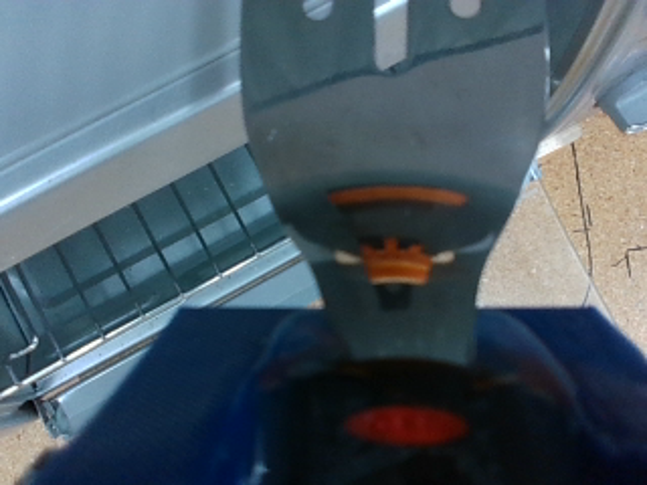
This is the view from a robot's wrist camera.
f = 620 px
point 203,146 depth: 16.7 centimeters
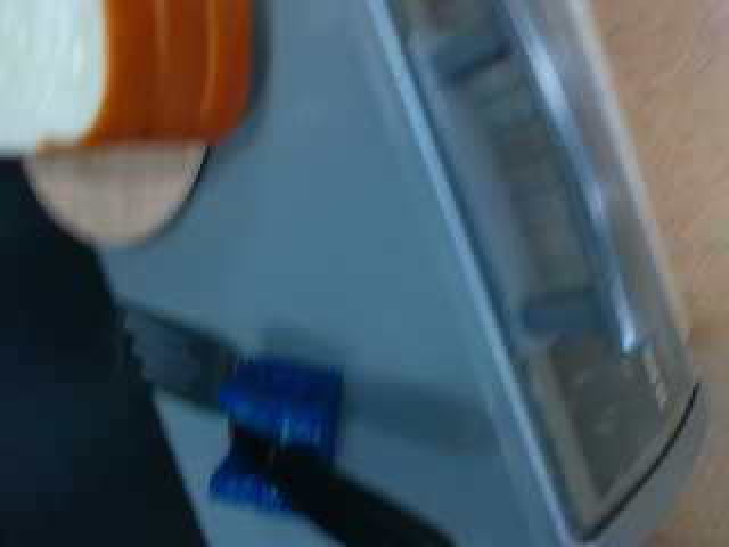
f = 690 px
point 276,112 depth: 27.4 centimeters
